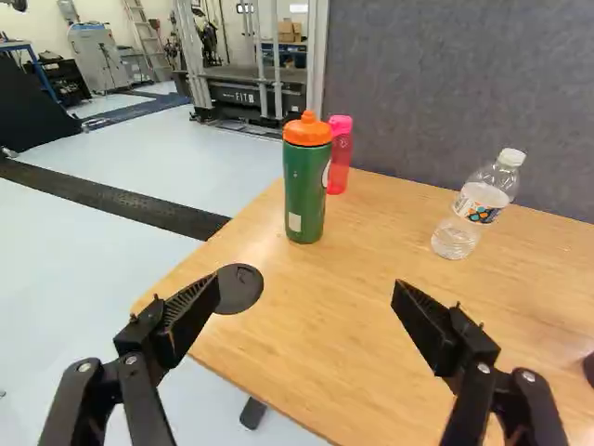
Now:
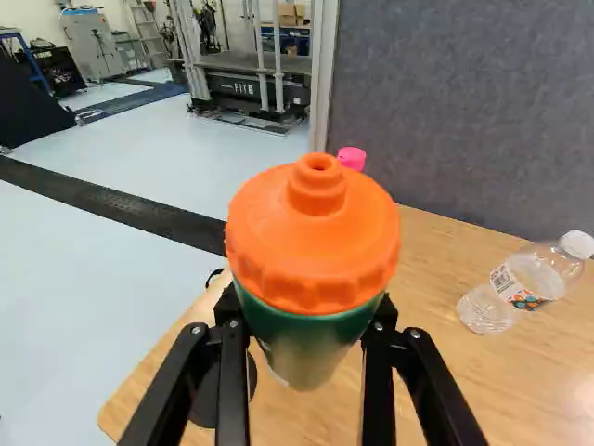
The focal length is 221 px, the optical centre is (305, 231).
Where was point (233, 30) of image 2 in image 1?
[234, 46]
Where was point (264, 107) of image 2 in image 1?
[263, 114]
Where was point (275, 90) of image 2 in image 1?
[274, 98]
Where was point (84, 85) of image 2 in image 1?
[90, 96]
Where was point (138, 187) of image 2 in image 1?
[143, 186]
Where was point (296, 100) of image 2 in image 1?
[294, 108]
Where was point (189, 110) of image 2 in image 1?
[192, 118]
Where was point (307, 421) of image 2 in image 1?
[305, 311]
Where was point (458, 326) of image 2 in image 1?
[431, 254]
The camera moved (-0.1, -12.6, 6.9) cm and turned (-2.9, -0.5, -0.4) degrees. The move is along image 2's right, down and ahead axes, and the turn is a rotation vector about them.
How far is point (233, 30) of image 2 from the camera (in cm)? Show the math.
Same point in image 1: (234, 46)
Lens distortion: small
With the camera's turn undone = (234, 46) rotated by (2.9, 0.5, 0.4) degrees = (234, 26)
Parallax in y = 26 − 30 = -4 px, too small to triangulate
Depth ≈ 523.9 cm
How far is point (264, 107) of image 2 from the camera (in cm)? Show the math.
Same point in image 1: (263, 114)
Lens distortion: small
With the camera's turn undone = (263, 114) rotated by (2.9, 0.5, 0.4) degrees = (265, 99)
Parallax in y = 99 − 107 = -8 px, too small to triangulate
Depth ≈ 245.7 cm
